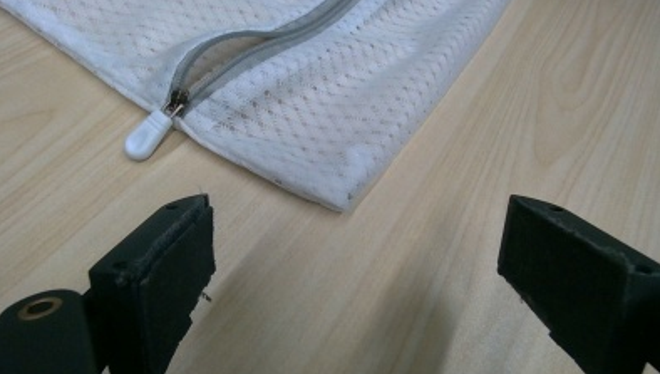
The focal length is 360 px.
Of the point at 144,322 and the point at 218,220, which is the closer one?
the point at 144,322

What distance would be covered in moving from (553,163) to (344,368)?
4.64 inches

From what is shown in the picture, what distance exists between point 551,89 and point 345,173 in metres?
0.114

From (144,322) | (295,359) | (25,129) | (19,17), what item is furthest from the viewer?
(19,17)

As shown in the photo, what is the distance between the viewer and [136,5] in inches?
6.64

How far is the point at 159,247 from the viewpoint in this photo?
0.218 ft

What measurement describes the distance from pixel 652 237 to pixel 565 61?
3.77 inches

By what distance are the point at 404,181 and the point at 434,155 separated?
19 millimetres

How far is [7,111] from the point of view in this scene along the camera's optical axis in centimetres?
13.5

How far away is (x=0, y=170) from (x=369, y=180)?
12.9 centimetres

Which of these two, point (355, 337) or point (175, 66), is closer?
point (355, 337)

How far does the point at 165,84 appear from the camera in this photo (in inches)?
5.70

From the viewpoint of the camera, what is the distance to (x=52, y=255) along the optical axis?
0.111m

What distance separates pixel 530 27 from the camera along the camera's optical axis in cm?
19.7

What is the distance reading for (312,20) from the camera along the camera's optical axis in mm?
176

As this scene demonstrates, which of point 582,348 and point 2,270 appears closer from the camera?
point 582,348

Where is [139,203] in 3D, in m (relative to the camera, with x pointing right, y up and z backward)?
(-0.065, -0.006, -0.122)

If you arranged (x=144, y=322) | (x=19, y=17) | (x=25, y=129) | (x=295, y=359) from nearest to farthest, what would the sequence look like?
(x=144, y=322) < (x=295, y=359) < (x=25, y=129) < (x=19, y=17)

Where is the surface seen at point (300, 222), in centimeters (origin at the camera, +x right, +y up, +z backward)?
(-1.0, -1.2, -12.6)

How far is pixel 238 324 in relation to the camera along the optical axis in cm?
10.7

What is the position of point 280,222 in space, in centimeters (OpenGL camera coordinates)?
(-1.7, -1.2, -12.5)

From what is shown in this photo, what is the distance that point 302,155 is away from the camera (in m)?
0.139

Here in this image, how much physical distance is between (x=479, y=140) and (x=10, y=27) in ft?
0.682
